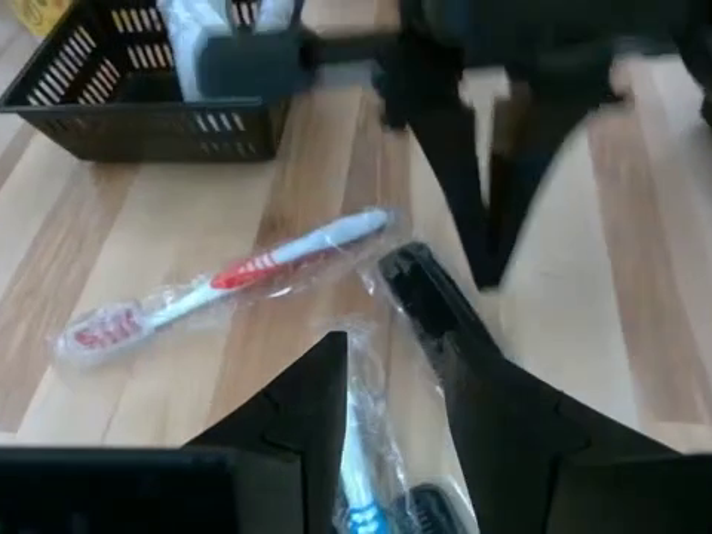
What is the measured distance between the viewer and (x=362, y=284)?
23.1cm

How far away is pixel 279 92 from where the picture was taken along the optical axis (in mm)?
140

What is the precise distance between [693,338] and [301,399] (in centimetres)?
19.6

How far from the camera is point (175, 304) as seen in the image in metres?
0.227

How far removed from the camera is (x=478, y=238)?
0.565ft

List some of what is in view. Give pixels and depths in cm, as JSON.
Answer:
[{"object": "red-and-white wrapped toothbrush", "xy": [233, 279], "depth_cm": 23.0}]

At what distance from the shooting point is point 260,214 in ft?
0.860

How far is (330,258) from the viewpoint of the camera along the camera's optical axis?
24.1 centimetres

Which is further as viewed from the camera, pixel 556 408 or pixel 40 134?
pixel 40 134

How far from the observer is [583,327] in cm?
20.8

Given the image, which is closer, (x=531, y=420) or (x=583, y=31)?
(x=531, y=420)

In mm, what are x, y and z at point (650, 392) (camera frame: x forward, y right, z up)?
(190, 117, -50)

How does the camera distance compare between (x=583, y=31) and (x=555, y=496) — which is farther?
(x=583, y=31)

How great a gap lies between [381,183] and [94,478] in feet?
0.787

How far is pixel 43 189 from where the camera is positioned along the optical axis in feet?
0.959

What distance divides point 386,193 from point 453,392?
17.7cm

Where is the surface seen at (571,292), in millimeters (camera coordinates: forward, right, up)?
(217, 97, -12)
